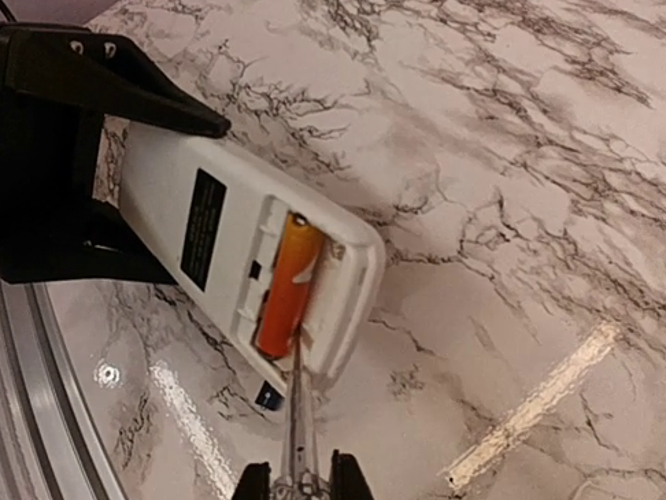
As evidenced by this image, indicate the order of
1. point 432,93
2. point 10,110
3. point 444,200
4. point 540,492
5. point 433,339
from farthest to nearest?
point 432,93
point 444,200
point 433,339
point 540,492
point 10,110

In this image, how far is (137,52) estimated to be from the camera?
16.7cm

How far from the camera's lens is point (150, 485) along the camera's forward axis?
20.3 centimetres

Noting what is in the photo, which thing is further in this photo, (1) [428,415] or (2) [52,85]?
(1) [428,415]

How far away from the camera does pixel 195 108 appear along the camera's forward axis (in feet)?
0.50

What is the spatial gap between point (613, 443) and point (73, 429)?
275mm

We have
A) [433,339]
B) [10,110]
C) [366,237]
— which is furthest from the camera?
[433,339]

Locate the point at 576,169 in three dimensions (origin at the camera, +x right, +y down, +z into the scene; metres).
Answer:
(0.139, -0.045, 0.244)

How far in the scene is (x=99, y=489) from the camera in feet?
0.67

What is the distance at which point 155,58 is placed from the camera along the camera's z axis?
0.39 m

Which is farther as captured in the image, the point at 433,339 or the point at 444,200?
the point at 444,200

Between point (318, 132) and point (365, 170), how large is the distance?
4.6cm

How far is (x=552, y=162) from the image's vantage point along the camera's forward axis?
0.25 m

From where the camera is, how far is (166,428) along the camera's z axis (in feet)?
0.71

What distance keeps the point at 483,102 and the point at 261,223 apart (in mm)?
211

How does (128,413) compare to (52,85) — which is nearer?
(52,85)

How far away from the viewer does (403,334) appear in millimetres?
220

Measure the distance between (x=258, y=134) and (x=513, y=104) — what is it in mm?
168

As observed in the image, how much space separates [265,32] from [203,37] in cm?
6.4

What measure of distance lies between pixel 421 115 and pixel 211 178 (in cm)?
18.3

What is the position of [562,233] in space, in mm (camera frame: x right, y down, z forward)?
(119, -8, 227)

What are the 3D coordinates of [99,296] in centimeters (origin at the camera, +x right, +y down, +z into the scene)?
(-14.4, 3.0, 26.8)

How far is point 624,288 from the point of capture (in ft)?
0.67
